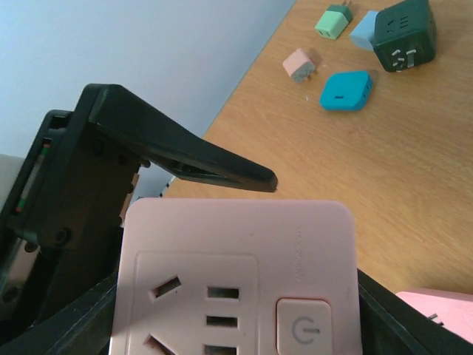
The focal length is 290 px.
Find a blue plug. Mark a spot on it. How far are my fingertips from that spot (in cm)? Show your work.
Where the fingertips would meet: at (236, 278), depth ≈ 9.5 cm
Blue plug: at (347, 90), depth ≈ 39.8 cm
Forward = object depth - fingertip depth = 39.8 - 9.5 = 30.3 cm
Right of the fingertips ≈ 15.5 cm
Down from the fingertips ≈ -15.0 cm
Total distance = sqrt(forward^2 + right^2 + down^2) = sqrt(30.3^2 + 15.5^2 + (-15.0)^2) = 37.2 cm
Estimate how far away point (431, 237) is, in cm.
28.2
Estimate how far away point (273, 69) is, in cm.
56.0
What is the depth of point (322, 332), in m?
0.061
